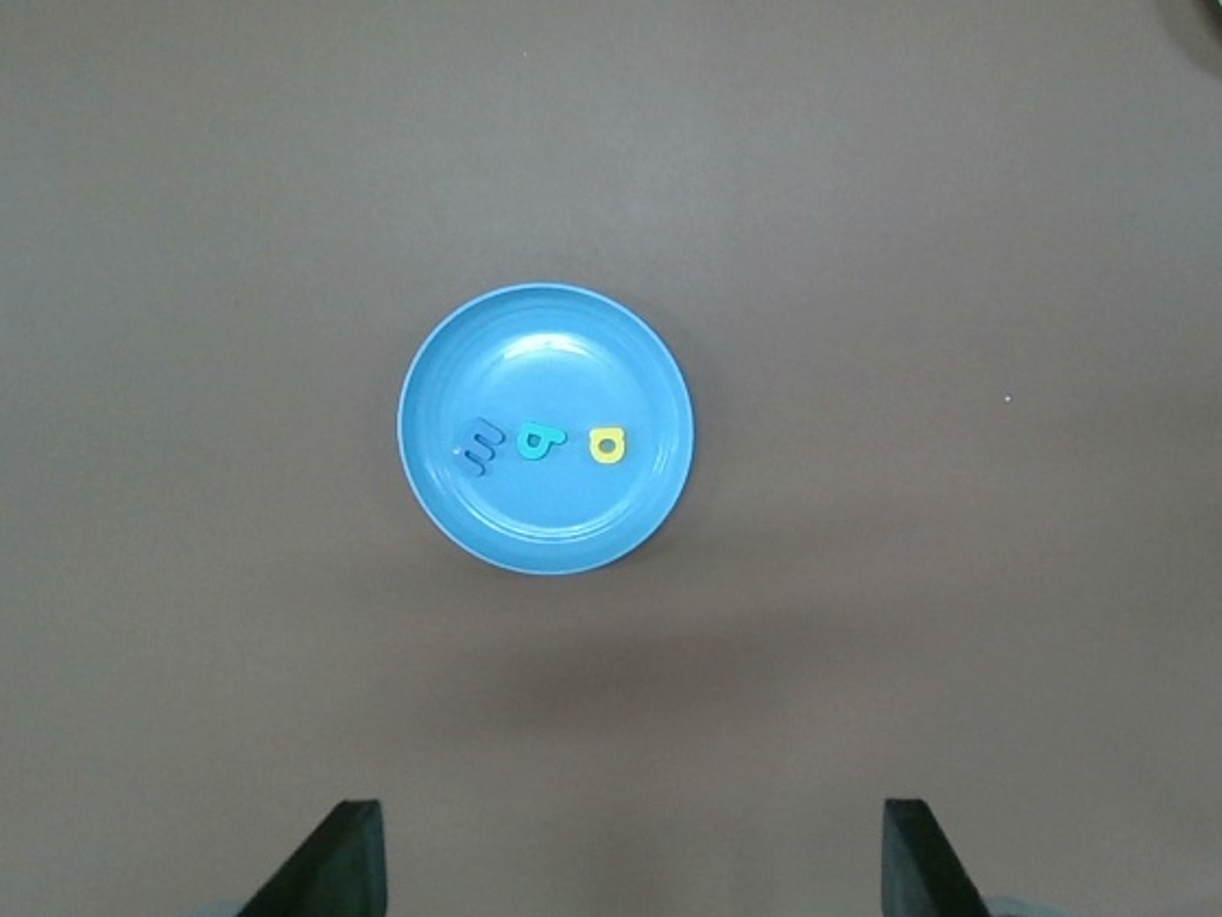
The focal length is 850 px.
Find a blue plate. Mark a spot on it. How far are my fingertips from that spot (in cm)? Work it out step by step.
Where the fingertips would meet: pixel (636, 818), depth ~ 16.4 cm
Blue plate: pixel (544, 413), depth ~ 58.8 cm
Ahead = object depth - fingertip depth = 58.8 - 16.4 = 42.4 cm
Right of the fingertips ~ -9.0 cm
Down from the fingertips ~ -12.1 cm
Total distance = sqrt(ahead**2 + right**2 + down**2) = sqrt(42.4**2 + (-9.0)**2 + (-12.1)**2) = 45.0 cm
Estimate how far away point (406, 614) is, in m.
0.614
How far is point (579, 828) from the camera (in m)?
0.655
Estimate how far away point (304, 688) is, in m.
0.619
